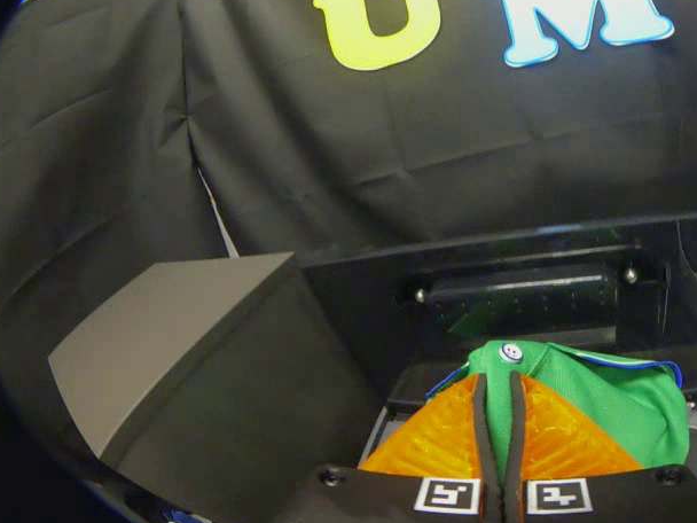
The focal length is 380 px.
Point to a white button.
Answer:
(511, 352)

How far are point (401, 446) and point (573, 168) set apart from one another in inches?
29.30

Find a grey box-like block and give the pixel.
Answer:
(188, 351)

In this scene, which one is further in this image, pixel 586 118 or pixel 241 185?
pixel 241 185

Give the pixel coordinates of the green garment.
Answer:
[624, 404]

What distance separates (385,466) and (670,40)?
848 millimetres

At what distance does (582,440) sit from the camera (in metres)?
0.08

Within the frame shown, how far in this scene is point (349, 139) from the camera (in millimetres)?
886

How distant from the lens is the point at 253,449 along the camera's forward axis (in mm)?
271

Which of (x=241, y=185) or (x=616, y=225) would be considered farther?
(x=241, y=185)

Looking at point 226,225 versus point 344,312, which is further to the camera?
point 226,225

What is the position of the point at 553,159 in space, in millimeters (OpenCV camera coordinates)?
(403, -239, 650)

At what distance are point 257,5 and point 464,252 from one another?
1038mm

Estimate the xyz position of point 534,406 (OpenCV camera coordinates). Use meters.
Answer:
(0.054, 0.056, 0.102)

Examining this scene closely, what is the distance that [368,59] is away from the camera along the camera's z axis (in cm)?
77.2

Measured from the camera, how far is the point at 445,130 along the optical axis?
29.78 inches

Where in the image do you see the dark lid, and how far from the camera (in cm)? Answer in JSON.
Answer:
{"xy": [554, 281], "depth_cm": 20.3}

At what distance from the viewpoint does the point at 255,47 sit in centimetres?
85.9

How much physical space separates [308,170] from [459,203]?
413mm

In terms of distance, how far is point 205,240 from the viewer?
1078 mm

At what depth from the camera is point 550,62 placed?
0.56 m
